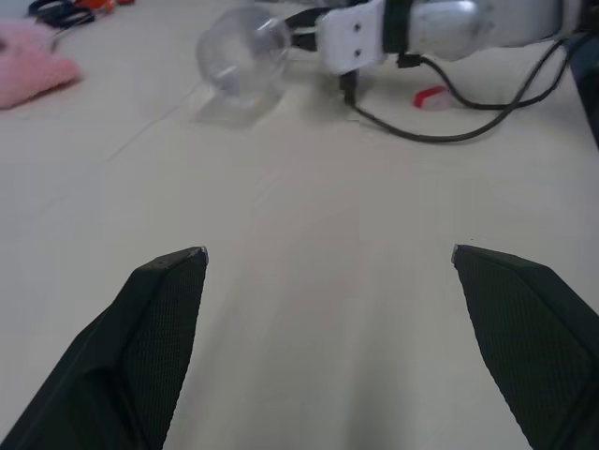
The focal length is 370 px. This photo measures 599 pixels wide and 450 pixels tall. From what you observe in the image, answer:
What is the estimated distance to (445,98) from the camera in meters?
0.38

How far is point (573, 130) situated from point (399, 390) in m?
0.31

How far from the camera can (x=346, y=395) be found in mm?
168

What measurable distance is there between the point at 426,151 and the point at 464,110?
3.55 inches

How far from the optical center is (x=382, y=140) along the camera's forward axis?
0.32 metres

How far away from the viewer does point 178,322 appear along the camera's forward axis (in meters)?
0.08

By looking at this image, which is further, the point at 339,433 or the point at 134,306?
the point at 339,433

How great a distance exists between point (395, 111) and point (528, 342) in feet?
1.06

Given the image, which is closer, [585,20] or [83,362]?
[83,362]

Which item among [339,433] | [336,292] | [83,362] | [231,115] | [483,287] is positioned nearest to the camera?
[83,362]

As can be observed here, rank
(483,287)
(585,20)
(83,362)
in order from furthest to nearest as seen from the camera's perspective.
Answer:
1. (585,20)
2. (483,287)
3. (83,362)

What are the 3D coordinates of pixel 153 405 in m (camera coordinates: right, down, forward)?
(-0.028, 0.033, 0.067)

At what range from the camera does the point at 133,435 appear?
62mm

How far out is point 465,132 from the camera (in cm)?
33.1

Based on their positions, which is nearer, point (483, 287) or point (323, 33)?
point (483, 287)

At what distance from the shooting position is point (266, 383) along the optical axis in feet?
0.56

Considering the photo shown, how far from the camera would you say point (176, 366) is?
0.258 feet

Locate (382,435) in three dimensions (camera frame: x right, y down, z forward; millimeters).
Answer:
(34, 90, 156)

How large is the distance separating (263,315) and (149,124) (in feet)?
0.82

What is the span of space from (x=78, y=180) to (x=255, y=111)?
0.17 metres

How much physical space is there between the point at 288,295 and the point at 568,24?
0.30 meters

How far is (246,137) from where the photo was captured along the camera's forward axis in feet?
1.10

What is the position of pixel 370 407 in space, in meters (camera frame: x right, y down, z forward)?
(0.031, 0.082, 0.164)
